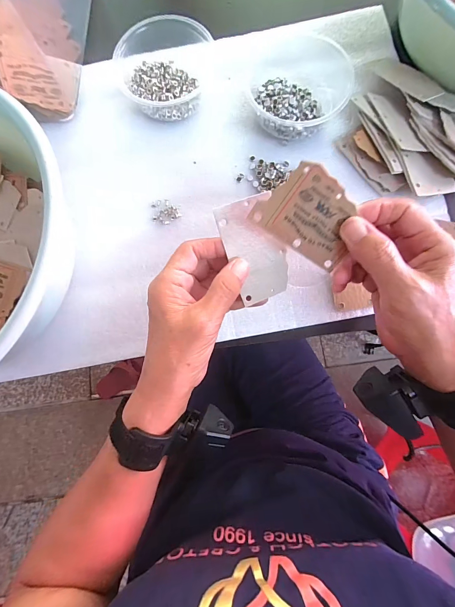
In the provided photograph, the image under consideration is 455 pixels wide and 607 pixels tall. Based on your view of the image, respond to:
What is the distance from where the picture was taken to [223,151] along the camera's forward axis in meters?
0.348

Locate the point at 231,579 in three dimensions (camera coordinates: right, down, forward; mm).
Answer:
(2, 178, 193)

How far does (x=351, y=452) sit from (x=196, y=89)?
516 millimetres

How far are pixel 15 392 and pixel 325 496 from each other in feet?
3.853

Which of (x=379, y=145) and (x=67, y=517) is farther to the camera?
(x=379, y=145)

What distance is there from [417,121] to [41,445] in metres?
1.324

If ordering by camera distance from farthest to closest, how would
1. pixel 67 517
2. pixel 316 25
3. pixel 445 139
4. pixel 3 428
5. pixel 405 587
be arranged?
1. pixel 3 428
2. pixel 316 25
3. pixel 445 139
4. pixel 67 517
5. pixel 405 587

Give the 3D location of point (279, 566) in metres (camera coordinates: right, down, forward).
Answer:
(0.035, 0.175, 0.199)

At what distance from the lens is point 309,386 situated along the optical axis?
1.472 ft

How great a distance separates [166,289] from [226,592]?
0.198m

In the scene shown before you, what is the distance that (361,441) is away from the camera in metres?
0.439

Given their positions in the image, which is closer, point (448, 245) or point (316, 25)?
point (448, 245)

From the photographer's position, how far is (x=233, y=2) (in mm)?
420

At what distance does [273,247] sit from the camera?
0.258 meters

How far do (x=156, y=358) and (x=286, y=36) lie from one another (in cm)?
42.7

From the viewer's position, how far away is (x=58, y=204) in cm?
23.7

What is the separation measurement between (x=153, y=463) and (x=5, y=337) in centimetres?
14.7

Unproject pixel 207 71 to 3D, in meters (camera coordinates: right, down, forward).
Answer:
(-0.024, -0.286, 0.368)

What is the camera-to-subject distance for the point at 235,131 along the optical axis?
350 millimetres

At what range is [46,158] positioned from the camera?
0.776 feet

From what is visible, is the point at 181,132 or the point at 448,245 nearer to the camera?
the point at 448,245

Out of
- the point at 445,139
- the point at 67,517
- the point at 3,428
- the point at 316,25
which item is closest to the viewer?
the point at 67,517

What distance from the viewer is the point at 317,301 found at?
0.312 m
